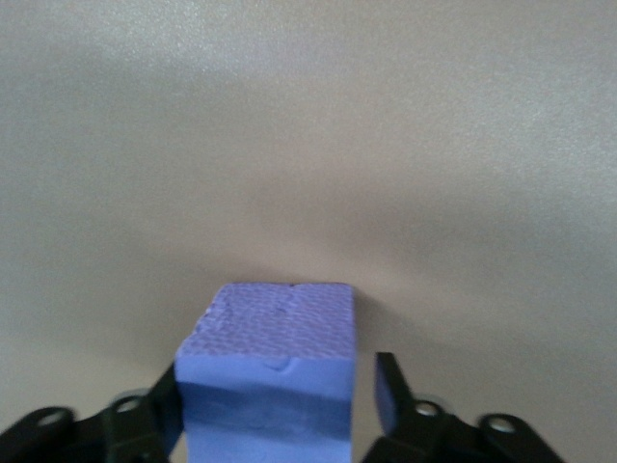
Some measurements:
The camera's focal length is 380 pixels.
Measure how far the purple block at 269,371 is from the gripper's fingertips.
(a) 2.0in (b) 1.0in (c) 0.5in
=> a
